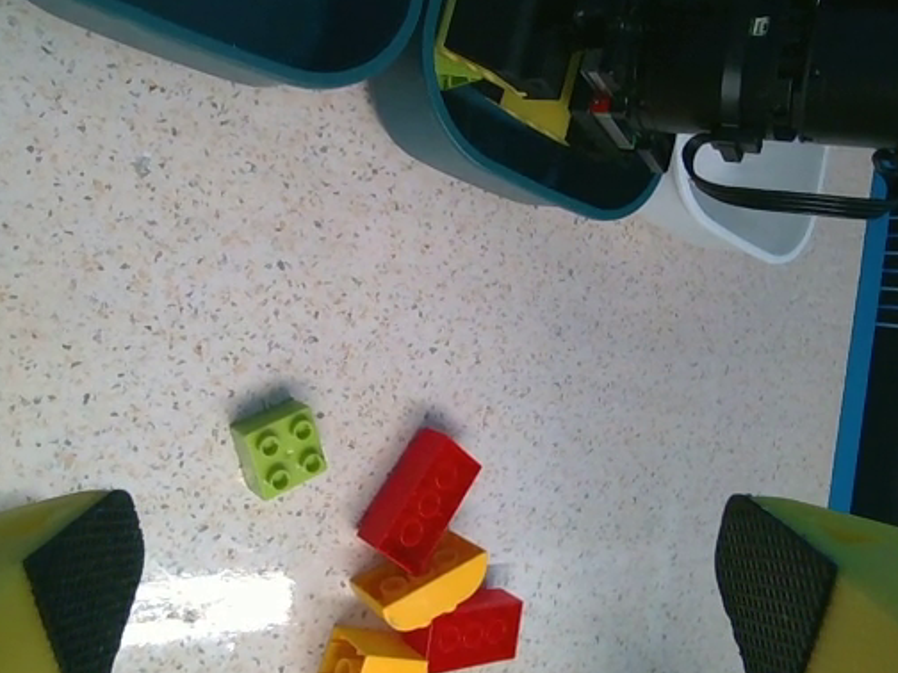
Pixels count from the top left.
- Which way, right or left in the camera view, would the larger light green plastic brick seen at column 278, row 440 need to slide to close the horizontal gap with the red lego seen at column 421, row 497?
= right
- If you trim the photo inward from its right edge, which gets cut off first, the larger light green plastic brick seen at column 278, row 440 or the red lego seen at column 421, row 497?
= the red lego
